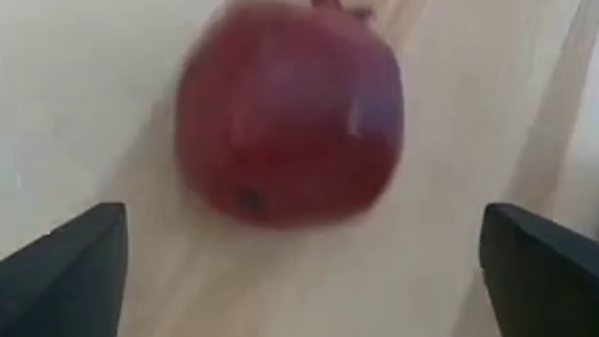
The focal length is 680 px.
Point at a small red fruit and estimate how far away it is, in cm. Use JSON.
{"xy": [290, 105], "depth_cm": 11.5}
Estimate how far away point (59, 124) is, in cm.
14.7
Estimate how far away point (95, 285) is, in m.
0.087
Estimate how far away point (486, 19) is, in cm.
18.9
